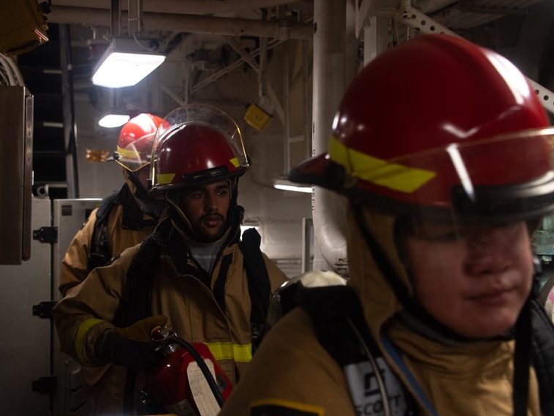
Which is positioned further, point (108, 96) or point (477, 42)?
point (108, 96)

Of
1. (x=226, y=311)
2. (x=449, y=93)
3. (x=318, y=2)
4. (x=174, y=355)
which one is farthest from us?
(x=318, y=2)

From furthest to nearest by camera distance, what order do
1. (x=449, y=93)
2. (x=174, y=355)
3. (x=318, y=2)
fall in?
(x=318, y=2)
(x=174, y=355)
(x=449, y=93)

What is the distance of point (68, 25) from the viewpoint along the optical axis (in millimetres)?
5950

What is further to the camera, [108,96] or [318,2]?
[108,96]

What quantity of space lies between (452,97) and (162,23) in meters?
4.88

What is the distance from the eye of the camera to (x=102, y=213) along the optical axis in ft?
13.5

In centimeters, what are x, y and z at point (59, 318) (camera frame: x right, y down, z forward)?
(-98, 50, 257)

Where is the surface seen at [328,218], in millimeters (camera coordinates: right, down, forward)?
(313, 62, 3514)

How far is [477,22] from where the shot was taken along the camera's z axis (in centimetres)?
485

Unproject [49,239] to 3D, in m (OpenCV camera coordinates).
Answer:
(-1.87, 0.26, 4.69)

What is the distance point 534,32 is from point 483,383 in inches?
161

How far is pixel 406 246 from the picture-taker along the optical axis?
1.04 metres

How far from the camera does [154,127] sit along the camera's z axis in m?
4.90

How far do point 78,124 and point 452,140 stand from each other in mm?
8741

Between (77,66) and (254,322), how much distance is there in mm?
7054

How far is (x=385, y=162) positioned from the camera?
1.03 metres

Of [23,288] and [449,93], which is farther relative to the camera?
[23,288]

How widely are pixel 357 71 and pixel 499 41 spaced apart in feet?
4.10

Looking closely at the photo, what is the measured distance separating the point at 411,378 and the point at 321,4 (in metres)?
3.03

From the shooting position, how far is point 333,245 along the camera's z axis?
133 inches

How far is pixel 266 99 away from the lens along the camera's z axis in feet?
23.2

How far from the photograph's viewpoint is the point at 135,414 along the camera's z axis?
2452 mm
